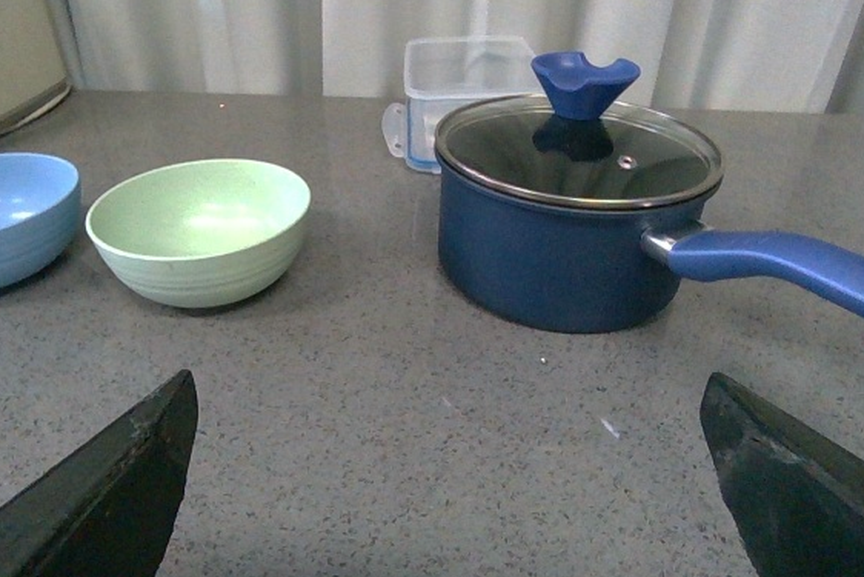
With an aperture of 8cm, is the gripper too narrow for the green bowl at [197, 234]? (Y/N)
Answer: Y
left or right: which way must the green bowl at [197, 234] shift to be centred horizontally in the frame?
Answer: right
